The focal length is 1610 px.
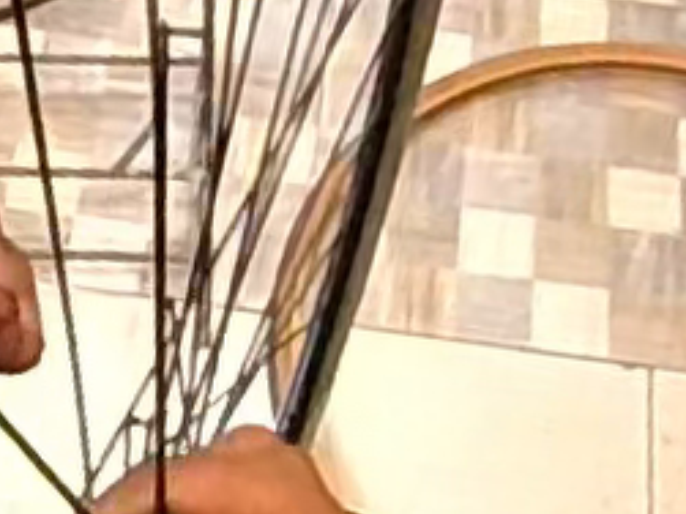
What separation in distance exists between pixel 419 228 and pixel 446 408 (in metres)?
0.167

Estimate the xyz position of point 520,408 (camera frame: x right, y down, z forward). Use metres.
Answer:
(0.146, 0.125, 1.343)

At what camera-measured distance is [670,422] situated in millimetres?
1341

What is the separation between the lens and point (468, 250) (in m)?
1.405

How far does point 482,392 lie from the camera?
4.412ft

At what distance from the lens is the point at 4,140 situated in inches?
54.84

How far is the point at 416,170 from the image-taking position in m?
1.440

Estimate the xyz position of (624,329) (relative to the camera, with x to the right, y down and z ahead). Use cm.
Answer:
(23.8, 6.1, 138.2)

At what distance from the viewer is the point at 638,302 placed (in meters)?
1.400

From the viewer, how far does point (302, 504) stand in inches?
12.27

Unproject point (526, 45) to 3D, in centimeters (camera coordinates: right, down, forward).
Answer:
(17.4, -20.2, 154.1)

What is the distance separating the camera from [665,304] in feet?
4.604

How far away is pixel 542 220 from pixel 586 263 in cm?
5.6

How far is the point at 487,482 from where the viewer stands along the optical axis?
131.4 cm
